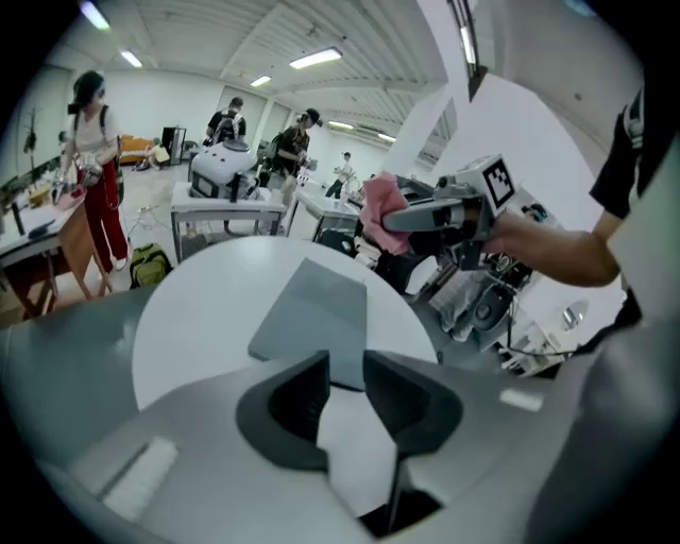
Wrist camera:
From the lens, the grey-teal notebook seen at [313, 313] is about 256 mm away.
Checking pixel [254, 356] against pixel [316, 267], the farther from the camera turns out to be pixel [316, 267].
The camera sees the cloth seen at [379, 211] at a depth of 189 mm.
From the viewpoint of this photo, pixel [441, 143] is 3039 mm away.
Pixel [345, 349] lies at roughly 234 mm from the camera.
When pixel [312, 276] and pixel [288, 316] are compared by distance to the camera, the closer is pixel [288, 316].
